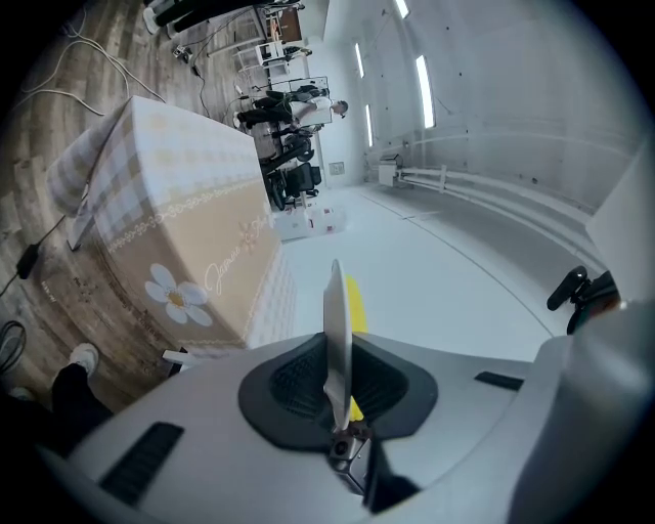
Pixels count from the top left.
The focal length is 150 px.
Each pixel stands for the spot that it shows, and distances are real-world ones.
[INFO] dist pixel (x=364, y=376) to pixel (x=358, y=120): 5.756 m.
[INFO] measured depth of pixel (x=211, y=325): 0.281 m.
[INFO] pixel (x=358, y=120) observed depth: 3.828 m.
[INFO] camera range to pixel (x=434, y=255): 1.146 m.
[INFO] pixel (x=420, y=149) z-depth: 2.674 m.
